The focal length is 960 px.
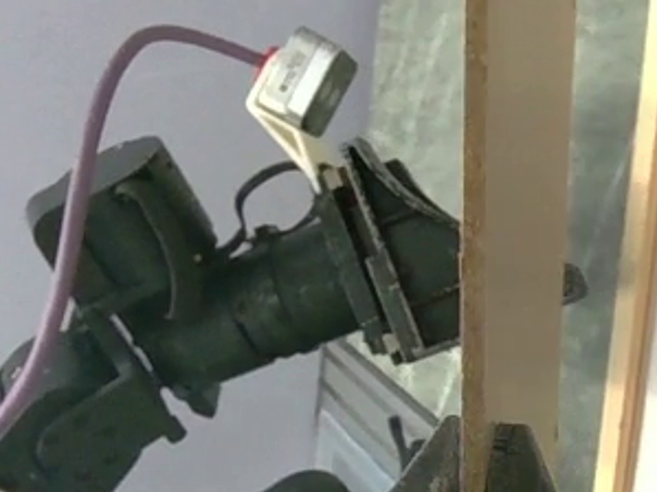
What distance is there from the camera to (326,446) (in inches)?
33.97

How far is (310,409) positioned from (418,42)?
1.158 ft

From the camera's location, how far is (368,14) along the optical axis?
796mm

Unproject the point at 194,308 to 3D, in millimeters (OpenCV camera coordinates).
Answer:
(-59, 29, 456)

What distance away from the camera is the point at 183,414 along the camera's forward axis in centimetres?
83.7

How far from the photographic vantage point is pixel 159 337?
18.12 inches

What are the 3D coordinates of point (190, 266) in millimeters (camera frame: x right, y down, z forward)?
(-59, 10, 450)

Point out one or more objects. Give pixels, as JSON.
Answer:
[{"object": "thin panel", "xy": [519, 126]}]

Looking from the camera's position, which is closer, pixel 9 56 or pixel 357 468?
pixel 9 56

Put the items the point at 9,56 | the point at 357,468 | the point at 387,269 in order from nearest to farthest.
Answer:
the point at 387,269
the point at 9,56
the point at 357,468

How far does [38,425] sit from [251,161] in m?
0.376

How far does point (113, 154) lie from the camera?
0.460 meters

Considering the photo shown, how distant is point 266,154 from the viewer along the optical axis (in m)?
0.796

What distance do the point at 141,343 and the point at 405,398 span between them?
0.299 metres

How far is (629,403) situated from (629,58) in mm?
175

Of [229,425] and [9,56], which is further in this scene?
[229,425]

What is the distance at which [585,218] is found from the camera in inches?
19.96

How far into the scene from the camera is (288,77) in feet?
1.502
